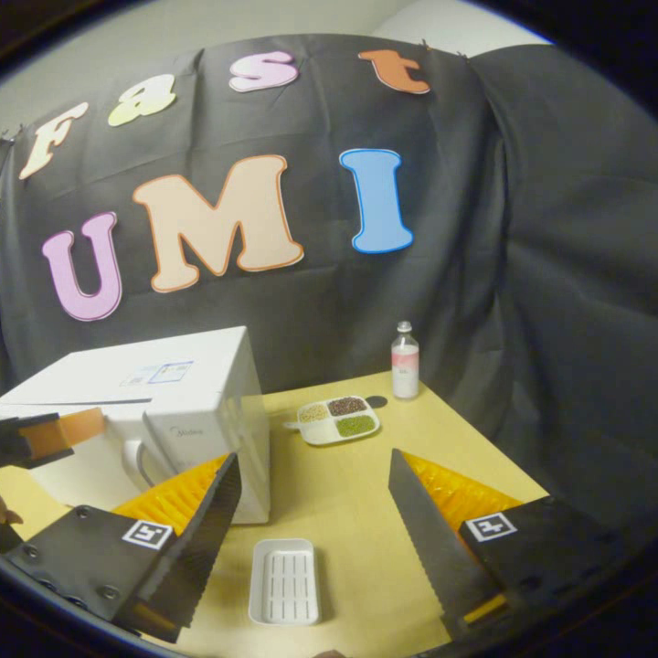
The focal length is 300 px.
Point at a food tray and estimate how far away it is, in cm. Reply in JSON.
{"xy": [339, 419], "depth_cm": 57.5}
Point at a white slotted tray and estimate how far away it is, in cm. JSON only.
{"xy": [291, 558], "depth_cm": 26.5}
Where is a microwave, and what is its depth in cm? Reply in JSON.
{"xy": [173, 387], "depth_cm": 29.8}
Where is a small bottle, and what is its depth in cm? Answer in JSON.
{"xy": [404, 348], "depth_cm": 58.2}
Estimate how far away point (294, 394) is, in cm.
72.6
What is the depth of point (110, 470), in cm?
25.3
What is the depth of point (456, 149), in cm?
54.9
